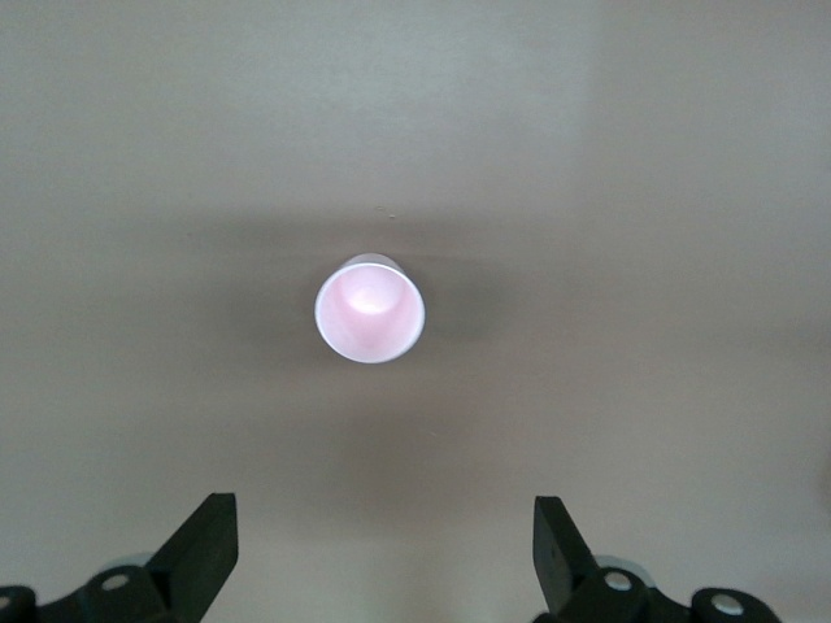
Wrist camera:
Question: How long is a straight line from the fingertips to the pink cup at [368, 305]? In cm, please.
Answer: 28.4cm

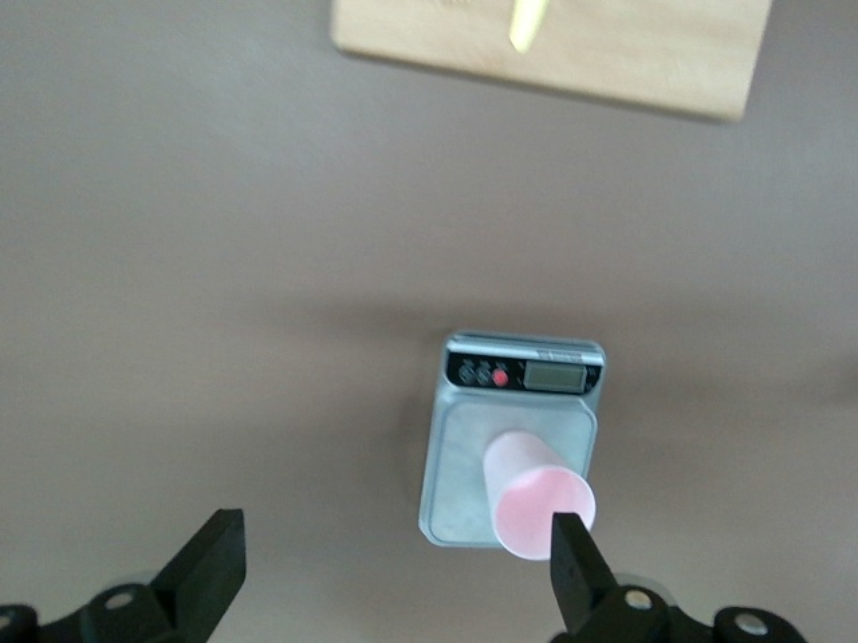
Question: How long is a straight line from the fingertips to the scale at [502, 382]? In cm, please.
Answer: 29.8cm

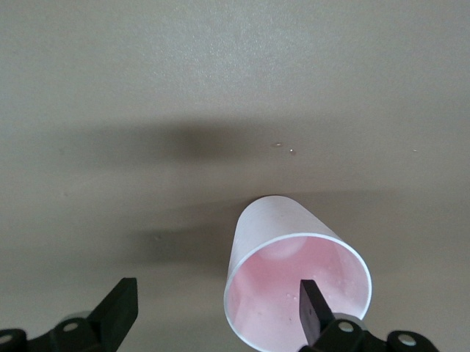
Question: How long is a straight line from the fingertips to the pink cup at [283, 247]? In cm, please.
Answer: 7.2cm

